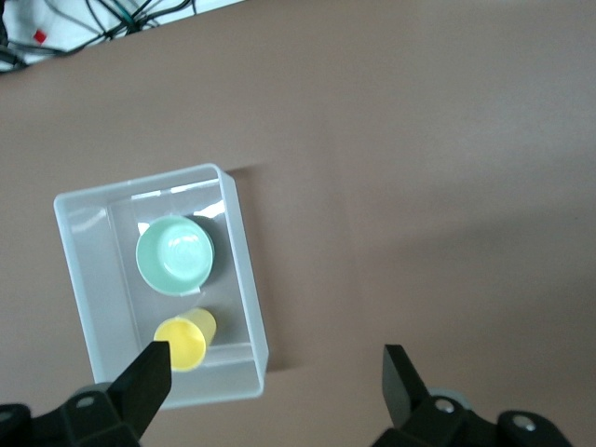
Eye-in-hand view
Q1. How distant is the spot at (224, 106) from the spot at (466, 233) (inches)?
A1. Straight line: 16.6 inches.

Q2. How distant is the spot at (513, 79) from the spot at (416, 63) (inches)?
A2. Straight line: 5.6 inches.

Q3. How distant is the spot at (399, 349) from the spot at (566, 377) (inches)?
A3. Straight line: 22.4 inches.

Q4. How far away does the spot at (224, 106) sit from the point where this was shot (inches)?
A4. It's 22.3 inches away.

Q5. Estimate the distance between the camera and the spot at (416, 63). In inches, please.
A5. Roughly 21.1 inches from the viewpoint.

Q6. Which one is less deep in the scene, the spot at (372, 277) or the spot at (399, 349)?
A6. It's the spot at (399, 349).

